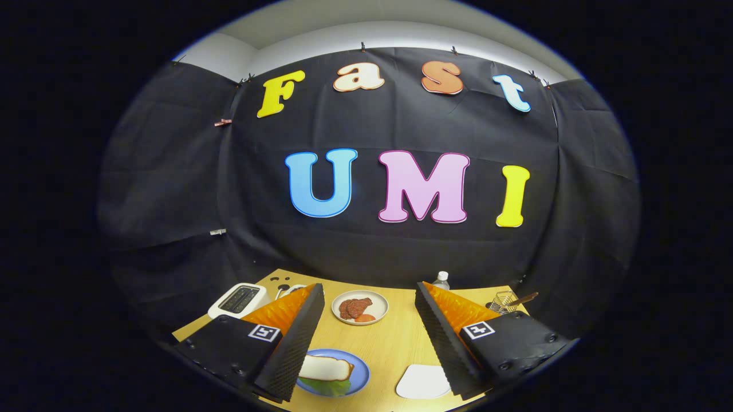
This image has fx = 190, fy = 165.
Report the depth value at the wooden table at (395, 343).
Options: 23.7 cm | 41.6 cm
41.6 cm
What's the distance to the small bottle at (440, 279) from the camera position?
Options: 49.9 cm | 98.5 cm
49.9 cm
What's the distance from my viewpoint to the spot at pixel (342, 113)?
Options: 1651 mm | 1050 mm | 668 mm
668 mm
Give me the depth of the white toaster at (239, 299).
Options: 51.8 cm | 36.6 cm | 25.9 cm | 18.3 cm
36.6 cm
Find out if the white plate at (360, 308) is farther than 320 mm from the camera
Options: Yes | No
Yes
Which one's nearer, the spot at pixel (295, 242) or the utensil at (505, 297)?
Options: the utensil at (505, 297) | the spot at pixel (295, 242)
the utensil at (505, 297)
